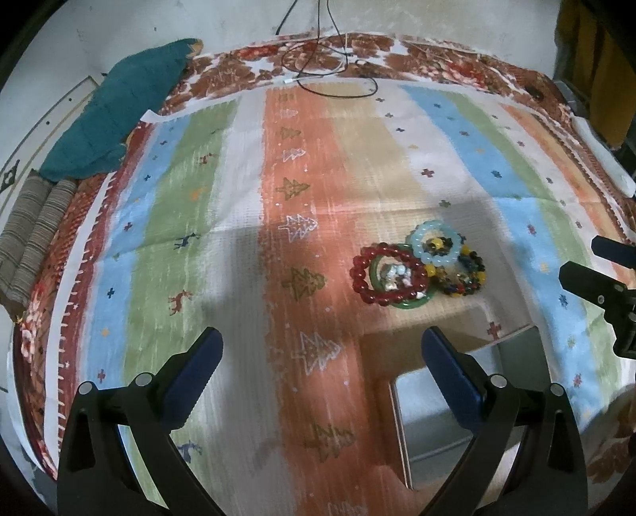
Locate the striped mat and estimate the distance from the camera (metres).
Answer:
[198, 198], 0.300 metres

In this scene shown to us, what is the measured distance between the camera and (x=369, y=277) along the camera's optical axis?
0.238m

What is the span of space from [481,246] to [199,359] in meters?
0.300

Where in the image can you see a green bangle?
(413, 305)

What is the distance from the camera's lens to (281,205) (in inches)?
11.18

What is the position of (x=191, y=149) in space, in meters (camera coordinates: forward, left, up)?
(0.362, 0.236, 0.204)

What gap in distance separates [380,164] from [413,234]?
12.3 cm

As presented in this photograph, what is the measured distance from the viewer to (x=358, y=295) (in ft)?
0.755

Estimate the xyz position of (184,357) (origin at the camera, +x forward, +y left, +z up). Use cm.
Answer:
(8.0, 5.4, -3.7)

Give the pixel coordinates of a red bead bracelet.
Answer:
[387,278]

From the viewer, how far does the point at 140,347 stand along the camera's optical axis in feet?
0.668

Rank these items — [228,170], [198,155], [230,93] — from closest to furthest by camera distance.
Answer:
[228,170] → [198,155] → [230,93]

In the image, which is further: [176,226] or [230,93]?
[230,93]

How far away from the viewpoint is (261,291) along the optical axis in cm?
23.2

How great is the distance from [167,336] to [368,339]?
0.204 m

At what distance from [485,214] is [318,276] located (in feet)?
0.778

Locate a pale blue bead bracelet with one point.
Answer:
[435, 247]

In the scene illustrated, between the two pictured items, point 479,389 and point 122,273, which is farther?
point 122,273

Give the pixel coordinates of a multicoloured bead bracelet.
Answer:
(467, 280)

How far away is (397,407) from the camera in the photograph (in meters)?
0.130

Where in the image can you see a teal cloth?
(118,114)

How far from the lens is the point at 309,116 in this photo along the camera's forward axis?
382 millimetres

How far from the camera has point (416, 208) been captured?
280mm
